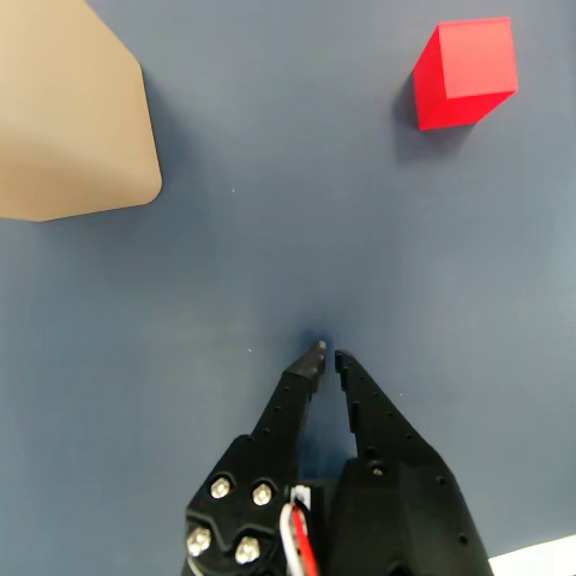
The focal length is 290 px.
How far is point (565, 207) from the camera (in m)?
0.162
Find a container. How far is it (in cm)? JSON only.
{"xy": [41, 119], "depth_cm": 9.0}
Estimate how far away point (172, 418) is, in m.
0.165
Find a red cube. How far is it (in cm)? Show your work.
Location: (465, 73)
Opposite edges: (412, 78), (515, 66)
Apparent size = sqrt((515 - 412)**2 + (78 - 66)**2) = 104 px
True size ~ 4.6 cm
Distance = focal length * true size / apparent size = 290 * 4.6 / 104 = 12.8 cm
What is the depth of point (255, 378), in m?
0.164
